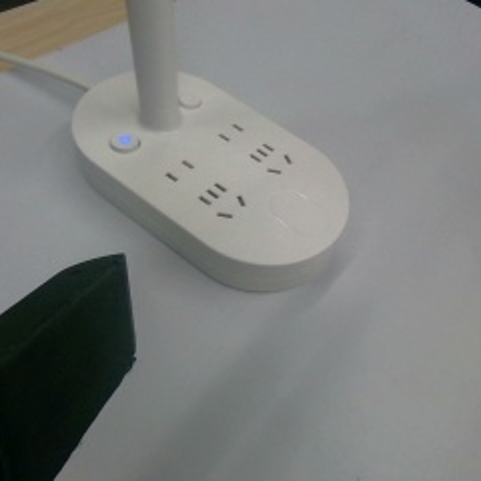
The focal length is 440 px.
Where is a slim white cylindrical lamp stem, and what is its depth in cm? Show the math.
Location: (165, 97)
Edges: (134, 66), (176, 63)
Span in the image = √((176 - 134)² + (66 - 63)²) = 42 px
True span ≈ 2.1 cm
Depth = focal length × true span / span in the image = 440 × 2.1 / 42 = 22.0 cm
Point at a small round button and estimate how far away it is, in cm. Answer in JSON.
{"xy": [125, 143], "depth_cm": 24.4}
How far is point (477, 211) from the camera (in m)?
0.311
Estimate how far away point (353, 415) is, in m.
0.215
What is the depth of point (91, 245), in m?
0.241
